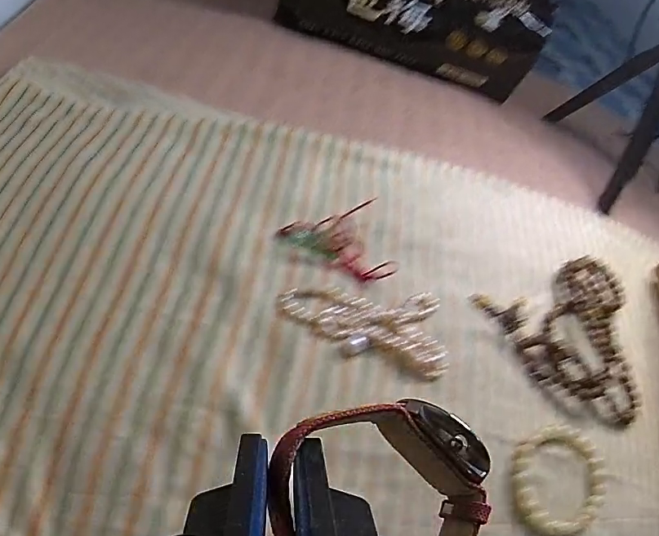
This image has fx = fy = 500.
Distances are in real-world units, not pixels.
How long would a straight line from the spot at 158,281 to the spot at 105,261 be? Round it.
3 cm.
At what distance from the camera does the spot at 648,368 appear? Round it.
29 cm.
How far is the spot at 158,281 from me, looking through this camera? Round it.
22 cm.
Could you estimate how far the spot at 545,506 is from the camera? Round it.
21 cm.
